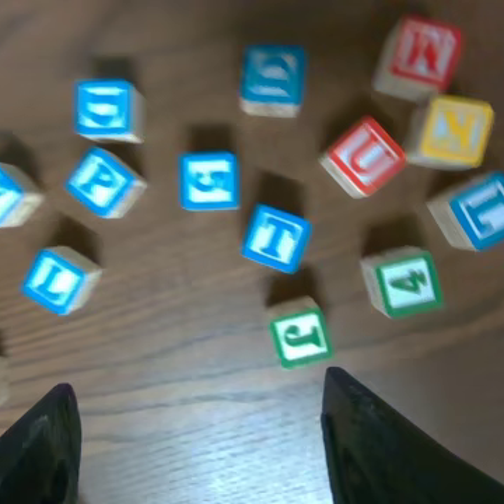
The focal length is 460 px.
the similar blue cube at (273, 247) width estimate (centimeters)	3
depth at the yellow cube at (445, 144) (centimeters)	23
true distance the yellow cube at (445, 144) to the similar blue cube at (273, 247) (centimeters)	10
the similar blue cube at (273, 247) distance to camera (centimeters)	25
